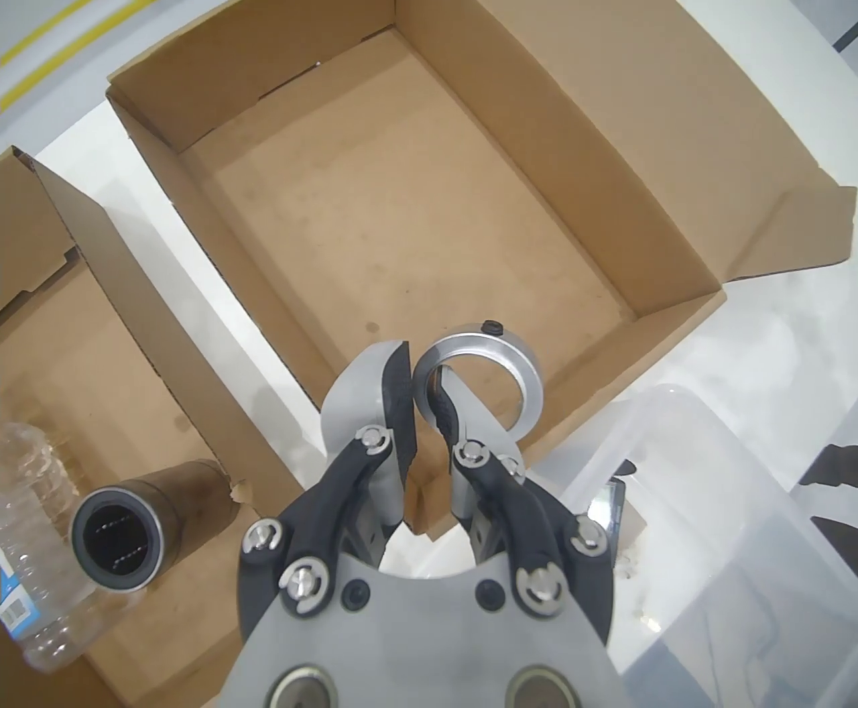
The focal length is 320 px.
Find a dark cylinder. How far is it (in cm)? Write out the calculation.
Location: (132, 529)
Opposite edges: (125, 480), (180, 560)
Size in the image = sqrt((180 - 125)**2 + (560 - 480)**2) = 97 px
Real size ~ 4.7 cm
Distance = focal length * real size / size in the image = 320 * 4.7 / 97 = 15.5 cm
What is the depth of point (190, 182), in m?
0.212
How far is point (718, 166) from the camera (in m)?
0.195
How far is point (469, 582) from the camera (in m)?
0.061
